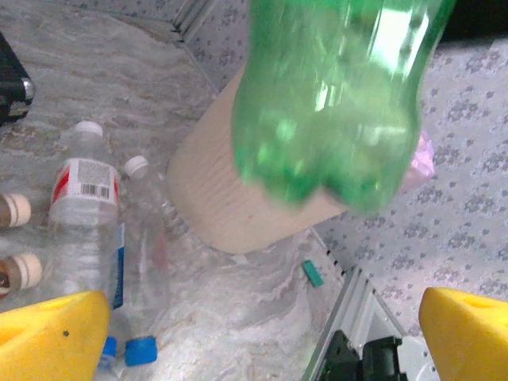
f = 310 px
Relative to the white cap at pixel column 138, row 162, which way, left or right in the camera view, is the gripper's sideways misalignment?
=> right
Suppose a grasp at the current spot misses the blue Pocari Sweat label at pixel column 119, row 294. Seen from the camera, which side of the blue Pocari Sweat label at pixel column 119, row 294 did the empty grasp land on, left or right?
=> right
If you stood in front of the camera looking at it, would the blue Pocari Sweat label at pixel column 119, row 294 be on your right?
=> yes
